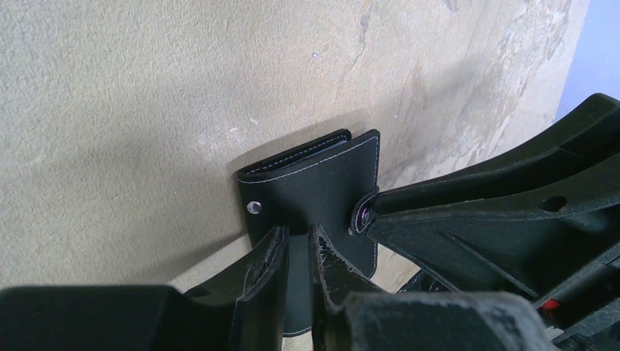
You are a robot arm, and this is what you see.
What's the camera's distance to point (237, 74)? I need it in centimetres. 12.4 cm
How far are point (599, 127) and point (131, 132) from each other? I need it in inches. 7.4 in
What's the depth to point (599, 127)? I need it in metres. 0.135 m
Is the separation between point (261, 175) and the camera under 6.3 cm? Nope
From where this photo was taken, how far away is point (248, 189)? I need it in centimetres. 13.6 cm
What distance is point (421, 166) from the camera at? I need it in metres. 0.248 m
